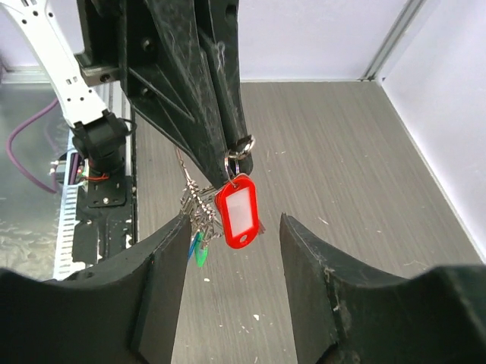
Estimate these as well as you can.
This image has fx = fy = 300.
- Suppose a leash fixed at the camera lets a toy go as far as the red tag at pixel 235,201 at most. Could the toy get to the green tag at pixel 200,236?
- No.
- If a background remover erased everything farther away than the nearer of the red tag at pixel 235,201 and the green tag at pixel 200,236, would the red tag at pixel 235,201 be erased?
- No.
